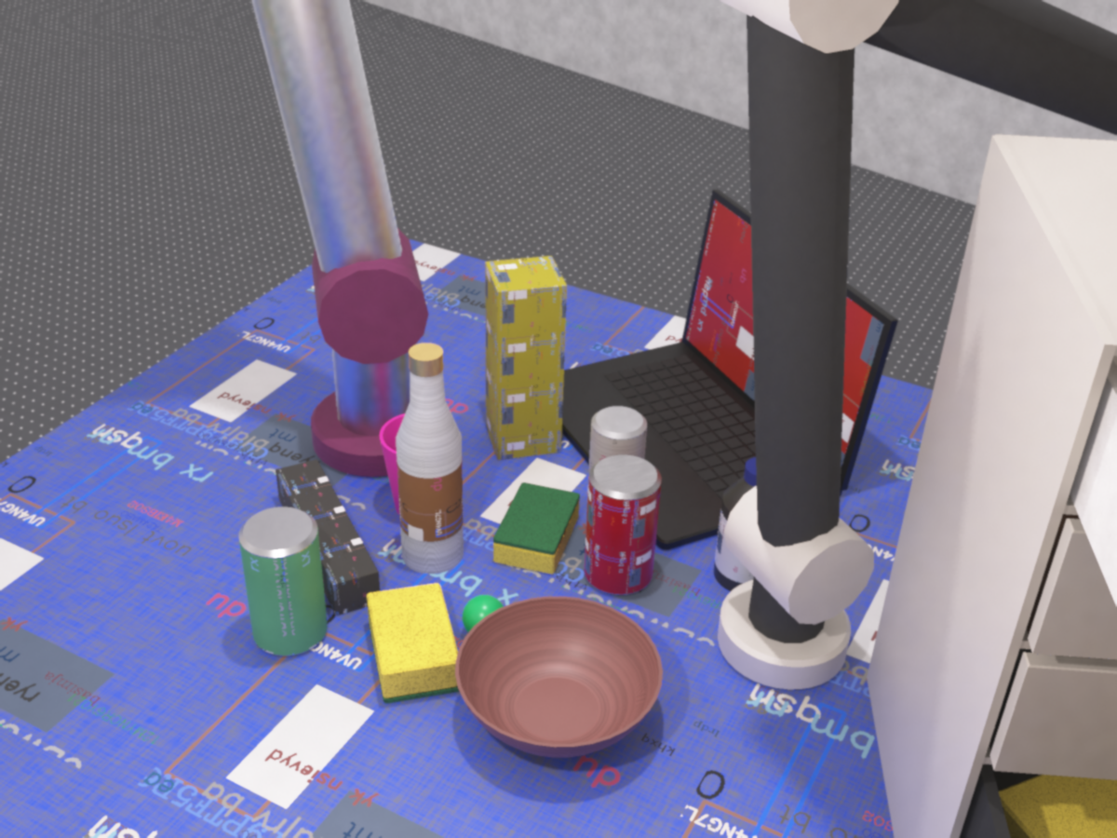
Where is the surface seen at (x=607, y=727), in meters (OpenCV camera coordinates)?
(0.041, 0.257, 1.070)

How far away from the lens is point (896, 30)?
0.816 meters

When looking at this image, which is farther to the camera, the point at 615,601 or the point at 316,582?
the point at 615,601

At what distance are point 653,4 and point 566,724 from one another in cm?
350.6

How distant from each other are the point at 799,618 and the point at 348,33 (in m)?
0.640

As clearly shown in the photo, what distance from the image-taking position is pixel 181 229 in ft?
11.246

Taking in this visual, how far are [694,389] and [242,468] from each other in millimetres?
516

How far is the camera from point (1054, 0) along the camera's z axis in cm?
331.4

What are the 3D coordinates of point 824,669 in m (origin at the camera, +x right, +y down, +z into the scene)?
(0.230, 0.217, 1.112)

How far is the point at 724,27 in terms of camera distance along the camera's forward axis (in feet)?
13.220

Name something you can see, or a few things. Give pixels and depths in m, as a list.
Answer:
- bowl (558, 675): 1.120 m
- bottle (429, 469): 1.161 m

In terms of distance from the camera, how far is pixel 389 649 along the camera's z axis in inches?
43.08

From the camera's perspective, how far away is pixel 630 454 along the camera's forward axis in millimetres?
1213

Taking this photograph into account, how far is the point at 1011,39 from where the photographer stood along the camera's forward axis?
0.862 m

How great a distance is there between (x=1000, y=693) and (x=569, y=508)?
0.569m

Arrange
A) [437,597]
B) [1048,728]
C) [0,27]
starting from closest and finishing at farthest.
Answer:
1. [1048,728]
2. [437,597]
3. [0,27]

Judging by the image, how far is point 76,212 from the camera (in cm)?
349.3

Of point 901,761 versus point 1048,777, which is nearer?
point 1048,777
